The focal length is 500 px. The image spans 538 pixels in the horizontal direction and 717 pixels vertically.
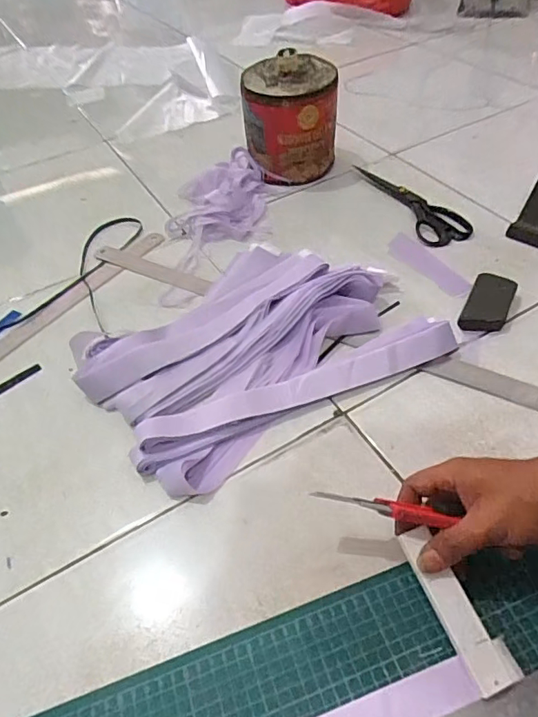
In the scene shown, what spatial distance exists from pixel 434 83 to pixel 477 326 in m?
0.802

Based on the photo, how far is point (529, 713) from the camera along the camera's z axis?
345 millimetres

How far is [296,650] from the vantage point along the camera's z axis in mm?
387

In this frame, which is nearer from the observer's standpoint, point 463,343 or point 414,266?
point 463,343

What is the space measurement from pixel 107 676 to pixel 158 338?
1.087 ft

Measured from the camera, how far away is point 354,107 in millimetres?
993

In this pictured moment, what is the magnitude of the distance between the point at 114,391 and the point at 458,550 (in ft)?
1.216

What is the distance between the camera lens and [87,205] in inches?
32.19

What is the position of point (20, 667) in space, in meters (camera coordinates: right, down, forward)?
(-0.195, 0.241, 0.396)

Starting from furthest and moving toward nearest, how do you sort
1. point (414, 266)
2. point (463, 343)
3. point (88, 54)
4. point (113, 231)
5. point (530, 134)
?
point (88, 54) → point (530, 134) → point (113, 231) → point (414, 266) → point (463, 343)

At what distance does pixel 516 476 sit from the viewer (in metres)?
0.370

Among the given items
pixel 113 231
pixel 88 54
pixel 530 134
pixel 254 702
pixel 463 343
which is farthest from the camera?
pixel 88 54

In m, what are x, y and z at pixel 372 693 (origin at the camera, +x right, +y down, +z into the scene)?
(0.073, 0.238, 0.359)

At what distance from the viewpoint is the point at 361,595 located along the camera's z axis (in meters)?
0.410

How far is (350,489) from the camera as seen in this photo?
48.0 centimetres

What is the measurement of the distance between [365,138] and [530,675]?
843mm

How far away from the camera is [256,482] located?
488 mm

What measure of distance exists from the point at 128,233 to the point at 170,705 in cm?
61.0

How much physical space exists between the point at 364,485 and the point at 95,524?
0.834ft

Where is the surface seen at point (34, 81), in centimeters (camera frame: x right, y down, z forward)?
(-55.8, -65.8, 119.4)

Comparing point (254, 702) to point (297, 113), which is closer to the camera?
point (254, 702)

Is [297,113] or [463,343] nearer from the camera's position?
[463,343]

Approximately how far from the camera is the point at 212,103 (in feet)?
3.334
